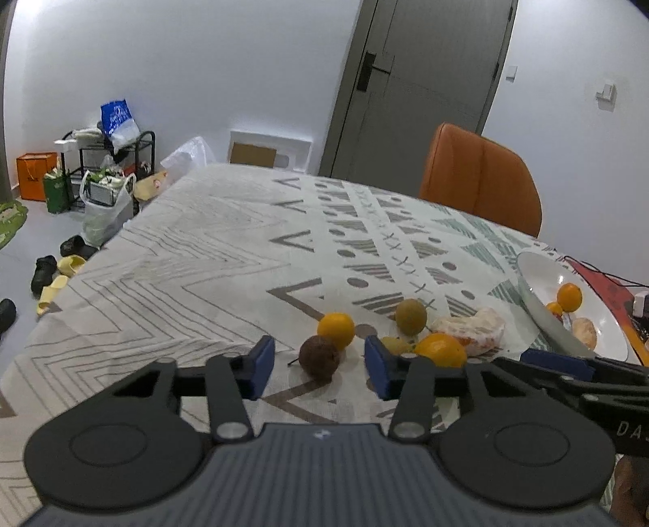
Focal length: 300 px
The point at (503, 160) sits 0.75 metres from the camera.
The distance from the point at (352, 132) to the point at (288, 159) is 0.39 metres.
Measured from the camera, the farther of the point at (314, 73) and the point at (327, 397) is the point at (314, 73).
